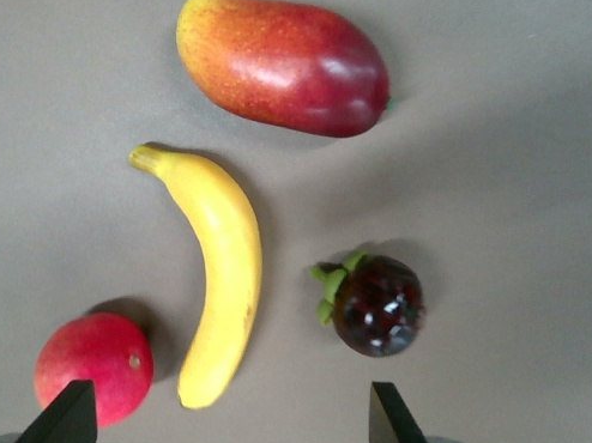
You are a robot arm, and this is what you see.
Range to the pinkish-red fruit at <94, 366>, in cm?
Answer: It's 29.3 centimeters away.
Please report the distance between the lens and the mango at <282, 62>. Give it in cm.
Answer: The mango at <282, 62> sits about 22.9 centimeters away.
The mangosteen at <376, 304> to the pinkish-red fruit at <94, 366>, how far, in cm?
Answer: Roughly 18.0 centimeters in a straight line.
